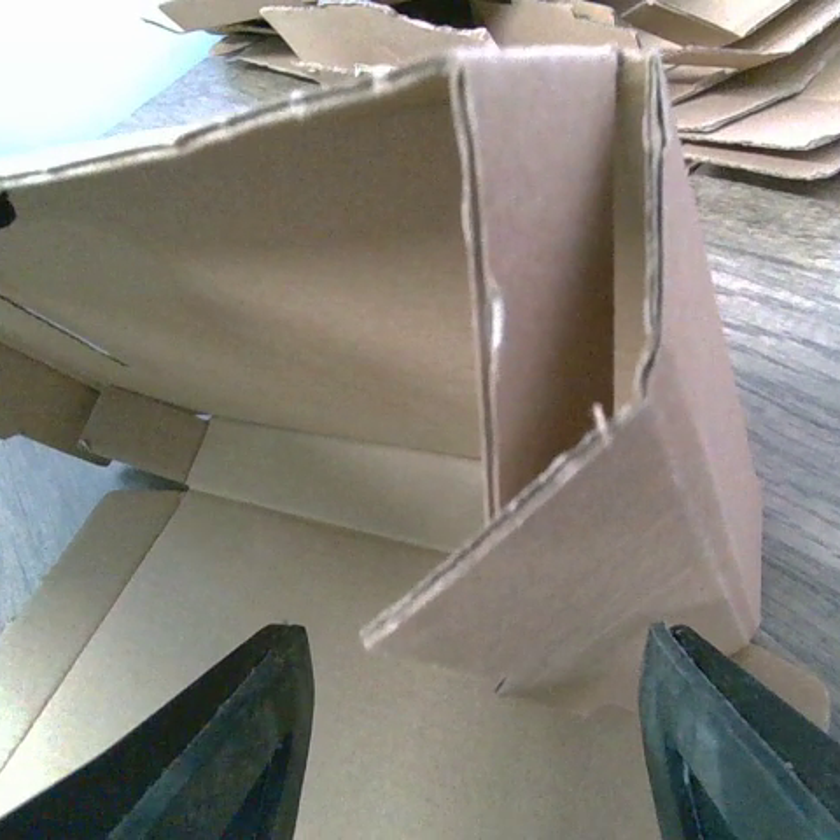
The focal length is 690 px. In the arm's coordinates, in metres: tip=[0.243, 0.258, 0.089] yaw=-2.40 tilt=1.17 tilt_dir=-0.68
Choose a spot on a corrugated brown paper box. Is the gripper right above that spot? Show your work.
Corrugated brown paper box: pixel (368, 410)
Spot straight below the gripper: (591, 790)
Gap right in the picture: about -0.042 m
Gap up in the picture: about 0.087 m
Picture right, in the arm's axes = (cos(yaw), sin(yaw)) = (cos(-2.40), sin(-2.40)) = (-0.737, -0.675)
Picture up, in the arm's axes = (-sin(yaw), cos(yaw)) = (0.675, -0.737)
Move = gap right * picture right + gap up * picture up = -0.042 * (-0.737, -0.675) + 0.087 * (0.675, -0.737) = (0.090, -0.036) m
New position = tip + move = (0.243, 0.258) + (0.090, -0.036) = (0.333, 0.222) m
Distance to move = sqrt(0.090^2 + (-0.036)^2) = 0.097 m
Lined up (within 0.02 m)? 0.097 >= 0.02, so no
